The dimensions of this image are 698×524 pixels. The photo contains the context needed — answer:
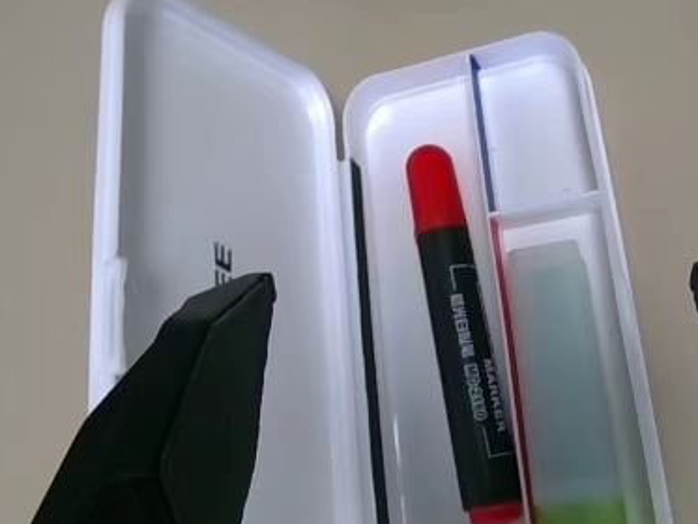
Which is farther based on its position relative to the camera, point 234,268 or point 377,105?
point 377,105

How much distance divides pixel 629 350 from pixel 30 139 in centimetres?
26.7

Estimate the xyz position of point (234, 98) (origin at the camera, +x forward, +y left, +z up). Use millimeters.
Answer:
(236, 35, 51)

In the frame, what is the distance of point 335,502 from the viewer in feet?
0.73

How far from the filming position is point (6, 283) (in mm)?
320

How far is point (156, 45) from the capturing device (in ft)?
0.70

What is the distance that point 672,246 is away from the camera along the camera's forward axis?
0.22m

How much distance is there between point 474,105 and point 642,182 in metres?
0.06

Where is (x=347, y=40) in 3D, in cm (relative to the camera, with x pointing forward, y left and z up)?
(29.1, 0.0, 8.7)

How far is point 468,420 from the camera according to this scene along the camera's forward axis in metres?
0.22

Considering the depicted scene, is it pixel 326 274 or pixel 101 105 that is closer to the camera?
pixel 101 105

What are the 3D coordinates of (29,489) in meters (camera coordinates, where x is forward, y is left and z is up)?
(0.287, 0.118, -0.085)

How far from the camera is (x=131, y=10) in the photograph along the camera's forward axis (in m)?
0.21

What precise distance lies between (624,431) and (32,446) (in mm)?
217

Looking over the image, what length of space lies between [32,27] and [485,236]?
244 millimetres

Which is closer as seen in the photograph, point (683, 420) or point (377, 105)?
point (683, 420)

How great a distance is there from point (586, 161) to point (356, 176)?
3.12 inches

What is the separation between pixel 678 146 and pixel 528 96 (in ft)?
0.17

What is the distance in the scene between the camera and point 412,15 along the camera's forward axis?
0.28m

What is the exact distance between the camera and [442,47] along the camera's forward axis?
0.897 feet

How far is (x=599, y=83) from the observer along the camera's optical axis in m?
0.24
